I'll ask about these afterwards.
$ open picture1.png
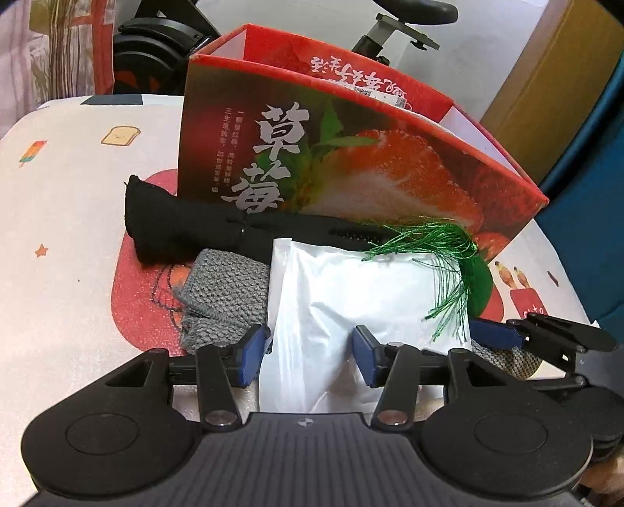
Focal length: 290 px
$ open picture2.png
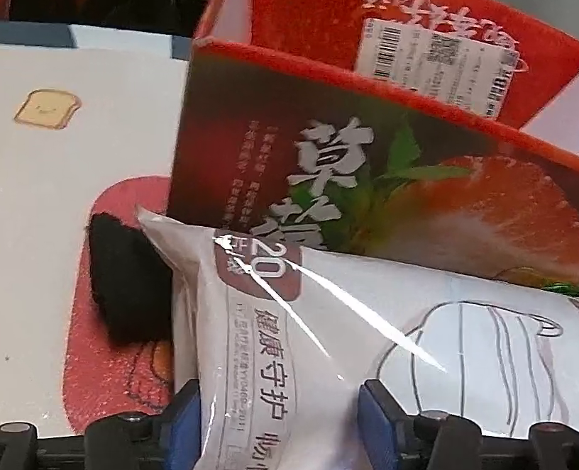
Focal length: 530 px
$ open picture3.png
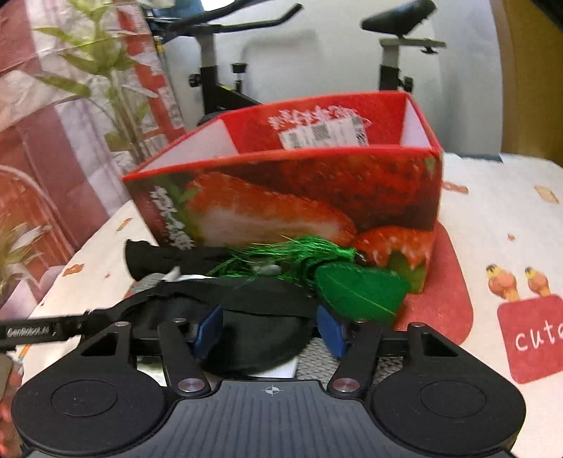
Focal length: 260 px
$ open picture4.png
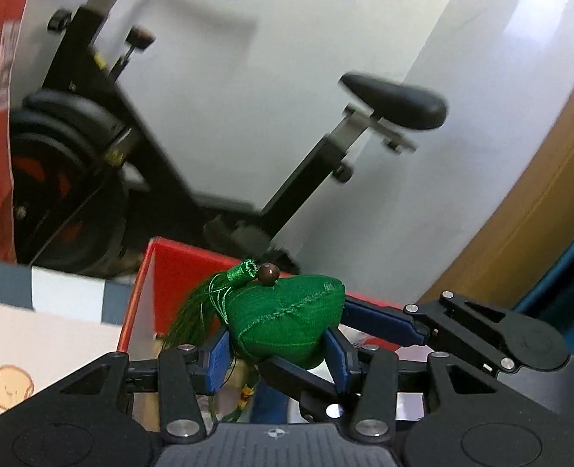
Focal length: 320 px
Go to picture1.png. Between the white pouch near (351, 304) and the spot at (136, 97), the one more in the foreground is the white pouch near (351, 304).
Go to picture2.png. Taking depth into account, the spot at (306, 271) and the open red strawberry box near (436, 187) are 7.8 centimeters apart.
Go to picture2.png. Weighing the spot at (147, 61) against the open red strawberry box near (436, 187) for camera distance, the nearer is the open red strawberry box near (436, 187).
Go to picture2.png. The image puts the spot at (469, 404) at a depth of 15.9 centimeters.
